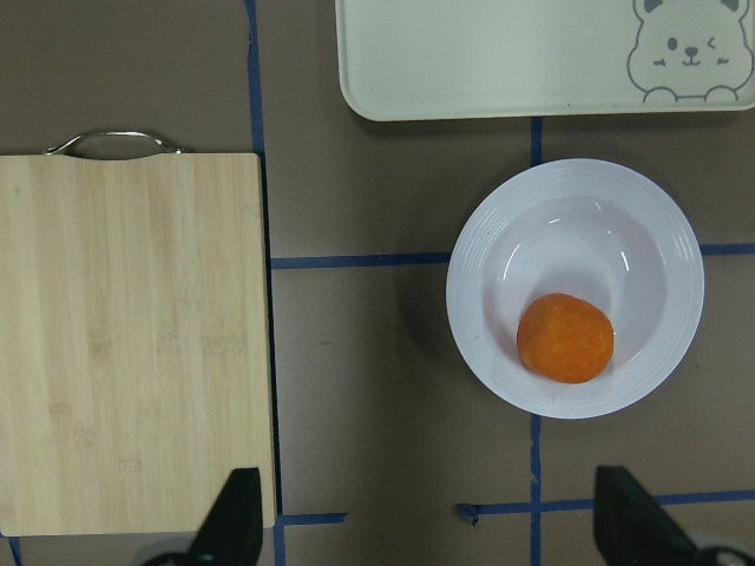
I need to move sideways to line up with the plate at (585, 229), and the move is 0.17 meters to the right.
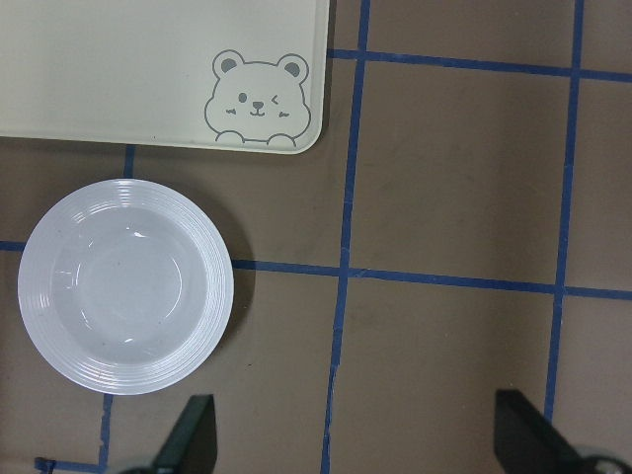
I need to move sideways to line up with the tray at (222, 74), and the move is 0.12 meters to the left.
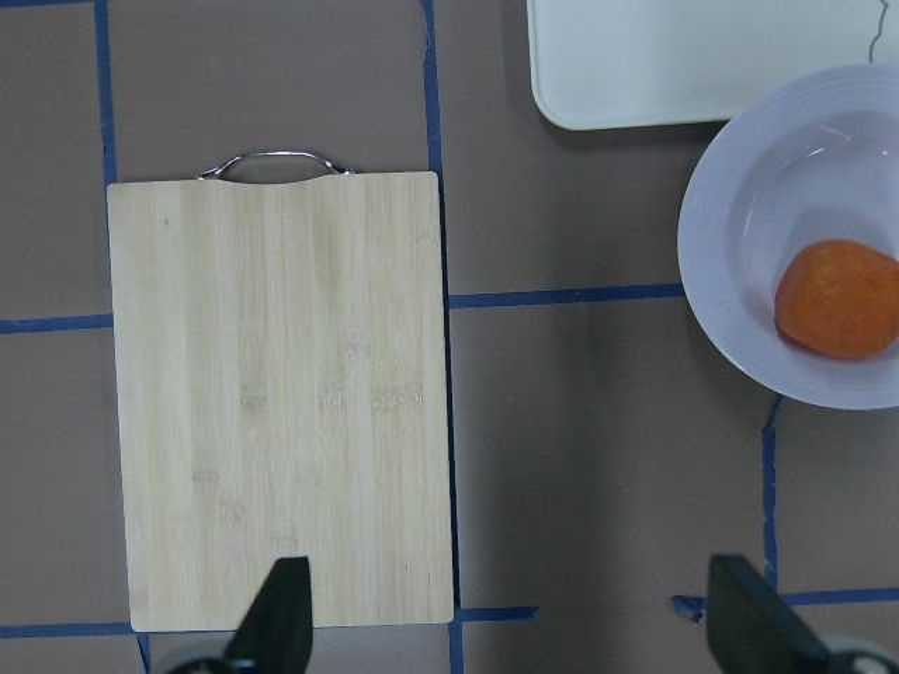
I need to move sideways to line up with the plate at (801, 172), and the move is 0.23 meters to the right.
